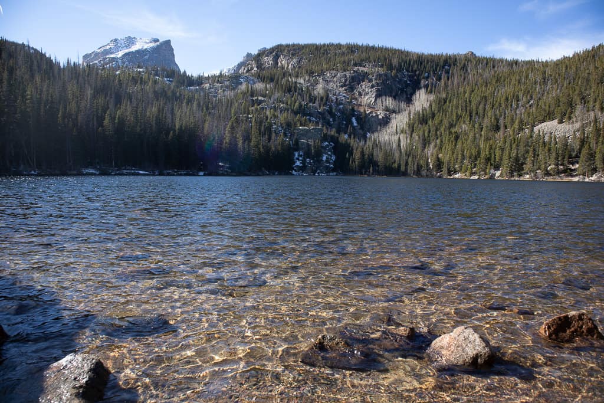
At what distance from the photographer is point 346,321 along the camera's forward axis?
8547 millimetres

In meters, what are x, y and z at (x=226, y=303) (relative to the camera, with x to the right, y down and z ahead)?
(-2.17, 2.92, 9.45)

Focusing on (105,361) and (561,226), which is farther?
(561,226)

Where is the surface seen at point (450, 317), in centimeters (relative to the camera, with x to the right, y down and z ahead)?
(398, 309, 882)

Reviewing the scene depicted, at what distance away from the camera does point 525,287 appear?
11.1 meters

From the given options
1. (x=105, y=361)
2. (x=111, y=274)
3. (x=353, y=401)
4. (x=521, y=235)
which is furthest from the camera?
(x=521, y=235)

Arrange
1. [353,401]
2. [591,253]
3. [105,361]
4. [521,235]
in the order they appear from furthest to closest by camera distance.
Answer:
[521,235] → [591,253] → [105,361] → [353,401]

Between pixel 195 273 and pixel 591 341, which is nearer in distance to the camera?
pixel 591 341

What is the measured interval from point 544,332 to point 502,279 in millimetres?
4442

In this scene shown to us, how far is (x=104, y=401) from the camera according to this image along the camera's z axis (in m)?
5.24

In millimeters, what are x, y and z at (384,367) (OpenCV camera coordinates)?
(1619, 3249, 6453)

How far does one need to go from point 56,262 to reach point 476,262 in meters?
17.0

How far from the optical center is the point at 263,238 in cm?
1862

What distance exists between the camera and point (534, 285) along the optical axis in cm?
1127

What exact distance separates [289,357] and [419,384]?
99.2 inches

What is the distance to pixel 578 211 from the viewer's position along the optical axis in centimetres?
3306

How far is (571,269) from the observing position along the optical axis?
43.7 ft

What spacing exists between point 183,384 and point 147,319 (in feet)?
10.2

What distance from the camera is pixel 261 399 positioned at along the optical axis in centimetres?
547

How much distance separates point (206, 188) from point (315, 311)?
2123 inches

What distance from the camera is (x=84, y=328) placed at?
782cm

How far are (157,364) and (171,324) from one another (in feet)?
5.72

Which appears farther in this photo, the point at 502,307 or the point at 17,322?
the point at 502,307
